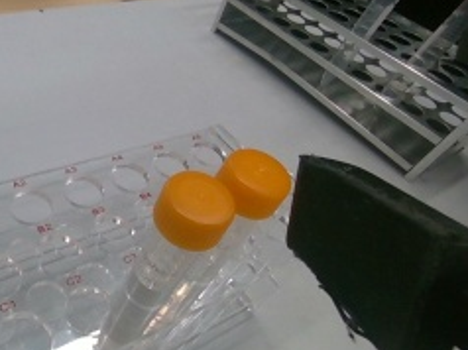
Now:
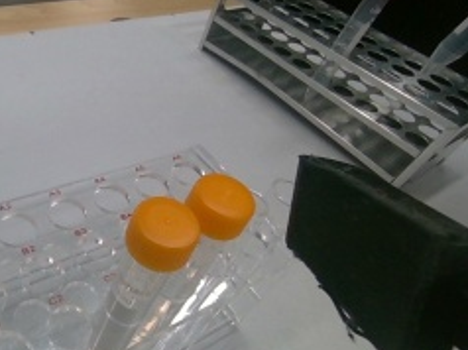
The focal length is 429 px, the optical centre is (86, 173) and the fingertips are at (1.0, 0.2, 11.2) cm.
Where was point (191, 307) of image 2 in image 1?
[210, 292]
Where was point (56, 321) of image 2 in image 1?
[72, 302]
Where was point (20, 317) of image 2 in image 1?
[33, 299]
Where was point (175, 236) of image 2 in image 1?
[210, 213]
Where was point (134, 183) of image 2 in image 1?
[153, 162]
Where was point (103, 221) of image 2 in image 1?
[121, 200]
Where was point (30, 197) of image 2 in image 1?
[45, 174]
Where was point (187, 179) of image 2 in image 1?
[207, 160]
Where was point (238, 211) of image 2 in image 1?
[273, 188]
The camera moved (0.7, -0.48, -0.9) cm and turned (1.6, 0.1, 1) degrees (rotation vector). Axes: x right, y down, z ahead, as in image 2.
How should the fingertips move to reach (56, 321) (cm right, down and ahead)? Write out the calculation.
In image 1: (72, 302)
Lens distortion: small
Without the rotation = (72, 302) rotated by (-1.6, -0.1, -1) degrees = (74, 315)
Disparity in x = 74 − 56 = 18 px
Pixels from centre = 74 − 86 = -12 px
Depth = (focal length × move right − pixels from centre × move ahead) ÷ disparity = (429 × 0.7 − (-12) × (-0.9)) ÷ 18 = (300.3 − 10.8) ÷ 18 = 289.5 ÷ 18 = 16.1 cm
Right of the camera = (x − centre x) × depth ÷ focal length = (56 − 86) × 16.1 ÷ 429 = -1.1 cm
Down from the camera = (y − centre y) × depth ÷ focal length = (321 − 173) × 16.1 ÷ 429 = 5.6 cm
Offset = (right, down, depth) − fingertips = (-1.1, 5.6, 16.1) − (1.0, 0.2, 11.2) = (-2.1, 5.4, 4.9) cm
Would closing now pinch that exact spot? no
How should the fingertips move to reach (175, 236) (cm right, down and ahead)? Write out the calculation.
In image 1: (210, 213)
Lens distortion: small
Without the rotation = (210, 213) rotated by (-1.6, -0.1, -1) degrees = (210, 223)
Disparity in x = 210 − 175 = 35 px
Pixels from centre = 210 − 86 = 124 px
Depth = (focal length × move right − pixels from centre × move ahead) ÷ disparity = (429 × 0.7 − 124 × (-0.9)) ÷ 35 = (300.3 − (-111.6)) ÷ 35 = 411.9 ÷ 35 = 11.8 cm
Right of the camera = (x − centre x) × depth ÷ focal length = (175 − 86) × 11.8 ÷ 429 = 2.4 cm
Down from the camera = (y − centre y) × depth ÷ focal length = (236 − 173) × 11.8 ÷ 429 = 1.7 cm
Offset = (right, down, depth) − fingertips = (2.4, 1.7, 11.8) − (1.0, 0.2, 11.2) = (1.4, 1.5, 0.6) cm
Would closing now pinch that exact spot? maybe
